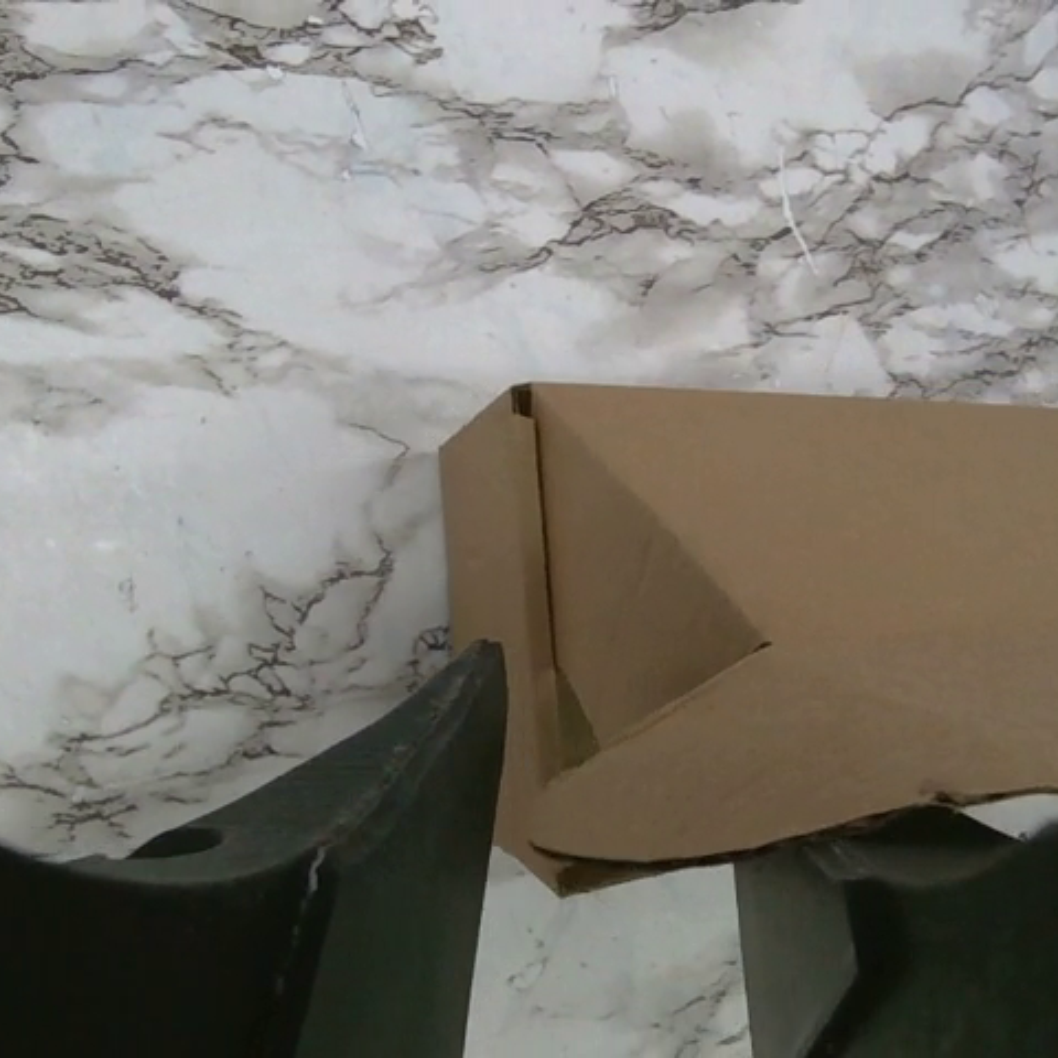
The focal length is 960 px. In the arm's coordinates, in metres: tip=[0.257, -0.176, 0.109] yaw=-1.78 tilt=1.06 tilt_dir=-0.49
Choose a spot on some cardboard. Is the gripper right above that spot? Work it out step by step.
Cardboard: at (677, 538)
Going straight down, the gripper lands at: (448, 660)
Gap right in the image ≈ 0.011 m
Gap up in the image ≈ 0.020 m
Image right, in the arm's axes = (cos(yaw), sin(yaw)) = (cos(-1.78), sin(-1.78)) = (-0.208, -0.978)
Image up, in the arm's axes = (-sin(yaw), cos(yaw)) = (0.978, -0.208)
Move = gap right · image right + gap up · image up = 0.011 · (-0.208, -0.978) + 0.020 · (0.978, -0.208) = (0.017, -0.015) m
Target = tip + move = (0.257, -0.176) + (0.017, -0.015) = (0.274, -0.191) m
Distance to move = √(0.017² + (-0.015)²) = 0.023 m
Lined up (within 0.02 m)? 0.023 ≥ 0.02, so no
